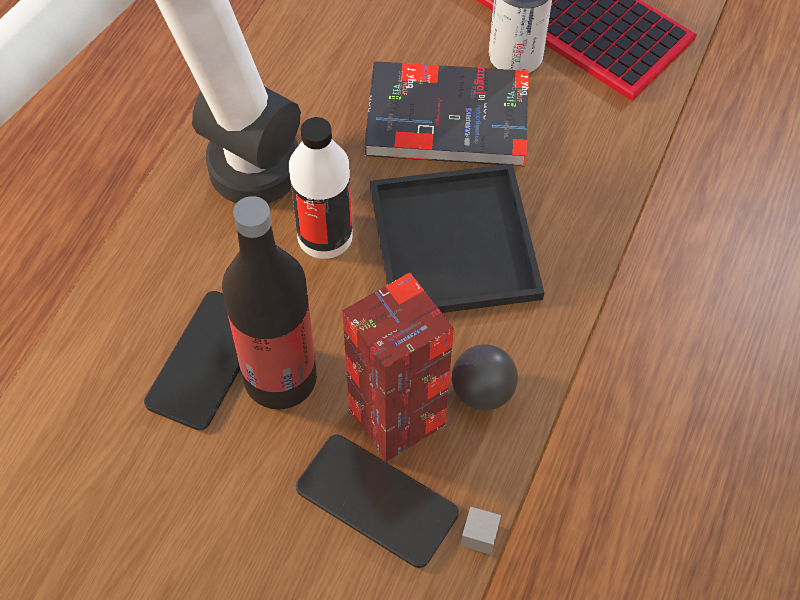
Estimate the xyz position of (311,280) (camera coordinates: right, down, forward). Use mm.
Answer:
(-96, -21, 1328)

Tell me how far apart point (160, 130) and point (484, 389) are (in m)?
1.244

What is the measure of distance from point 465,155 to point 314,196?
0.235m

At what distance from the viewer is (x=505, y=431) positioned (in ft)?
4.064

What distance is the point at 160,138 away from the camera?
2.246 m

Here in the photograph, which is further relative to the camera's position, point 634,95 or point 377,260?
point 634,95

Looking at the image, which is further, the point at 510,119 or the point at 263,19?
the point at 263,19

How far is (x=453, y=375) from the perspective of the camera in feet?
4.013

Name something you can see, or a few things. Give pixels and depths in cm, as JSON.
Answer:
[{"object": "phone", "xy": [377, 500], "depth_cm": 119.2}, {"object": "bottle", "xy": [321, 191], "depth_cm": 123.3}]

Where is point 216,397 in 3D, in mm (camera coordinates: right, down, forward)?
(-187, 99, 1247)

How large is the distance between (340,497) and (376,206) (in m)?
0.341

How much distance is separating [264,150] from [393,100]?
0.203 metres

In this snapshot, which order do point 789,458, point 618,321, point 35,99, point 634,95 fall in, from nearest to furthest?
point 634,95 → point 789,458 → point 618,321 → point 35,99

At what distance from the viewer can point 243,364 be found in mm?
1192

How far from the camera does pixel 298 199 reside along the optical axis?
1261 millimetres

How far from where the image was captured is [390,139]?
4.591ft

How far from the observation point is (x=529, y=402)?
1.255 metres

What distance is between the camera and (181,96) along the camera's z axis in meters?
2.296
